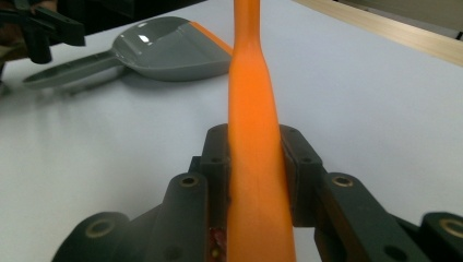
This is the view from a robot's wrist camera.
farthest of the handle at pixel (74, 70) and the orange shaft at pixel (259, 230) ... the handle
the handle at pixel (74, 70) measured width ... 2.4cm
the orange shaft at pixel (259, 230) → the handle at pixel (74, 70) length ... 30.0cm
